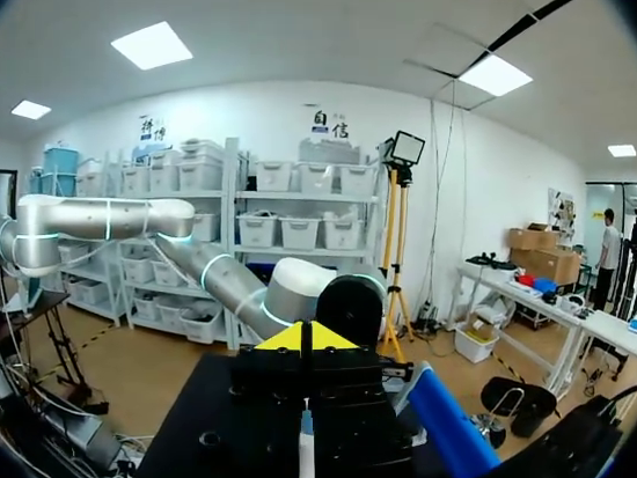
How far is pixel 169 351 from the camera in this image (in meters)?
1.68

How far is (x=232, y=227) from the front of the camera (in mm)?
1807

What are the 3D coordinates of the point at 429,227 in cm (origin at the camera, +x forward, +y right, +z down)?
(247.4, 120.6, -12.3)

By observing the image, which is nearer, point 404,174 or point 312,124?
point 404,174

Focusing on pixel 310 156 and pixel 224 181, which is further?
pixel 310 156

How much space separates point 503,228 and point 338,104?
2.59 metres

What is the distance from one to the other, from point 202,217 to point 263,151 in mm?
913

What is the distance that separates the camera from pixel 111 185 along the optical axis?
1739 mm

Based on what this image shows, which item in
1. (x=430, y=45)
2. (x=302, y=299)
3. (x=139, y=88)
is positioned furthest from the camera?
(x=139, y=88)

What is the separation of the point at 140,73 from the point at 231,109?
3.729 feet

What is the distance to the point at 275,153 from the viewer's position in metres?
2.26

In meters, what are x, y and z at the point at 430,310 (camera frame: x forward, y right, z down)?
(2.515, 1.286, 0.822)

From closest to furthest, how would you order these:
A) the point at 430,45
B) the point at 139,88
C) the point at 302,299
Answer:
the point at 302,299 → the point at 430,45 → the point at 139,88

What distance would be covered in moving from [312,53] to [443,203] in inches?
79.95

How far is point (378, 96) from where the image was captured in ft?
7.39

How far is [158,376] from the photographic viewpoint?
1332 mm

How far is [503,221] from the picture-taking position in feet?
8.40

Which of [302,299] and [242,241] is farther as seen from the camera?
[242,241]

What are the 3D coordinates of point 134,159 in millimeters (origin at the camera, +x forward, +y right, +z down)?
(2117, -2102, -918)

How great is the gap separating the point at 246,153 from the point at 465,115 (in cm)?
262.0

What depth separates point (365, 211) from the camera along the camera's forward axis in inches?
87.36

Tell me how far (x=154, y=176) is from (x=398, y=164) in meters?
1.98

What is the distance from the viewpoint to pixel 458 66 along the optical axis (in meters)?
1.52
